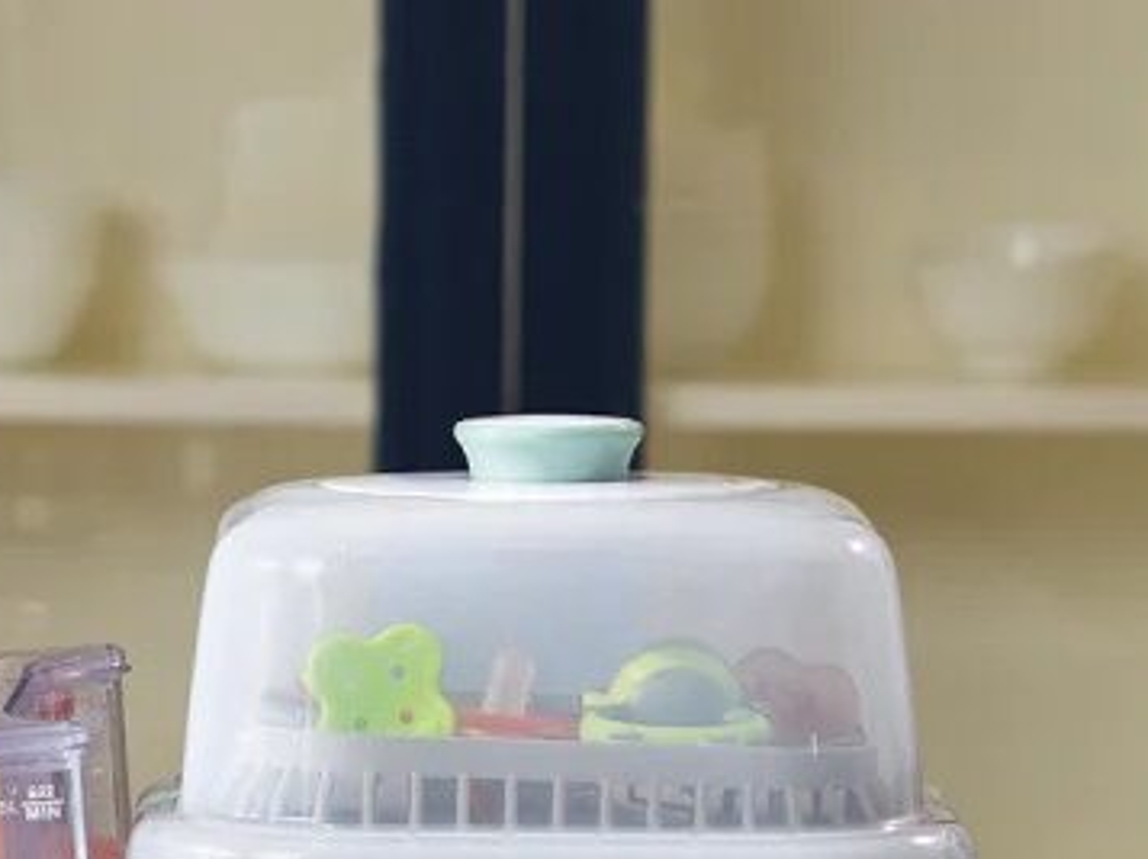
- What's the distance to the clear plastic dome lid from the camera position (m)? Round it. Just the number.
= 1.6
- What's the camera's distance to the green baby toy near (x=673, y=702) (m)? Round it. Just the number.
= 1.6
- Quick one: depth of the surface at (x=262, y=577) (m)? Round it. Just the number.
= 1.6
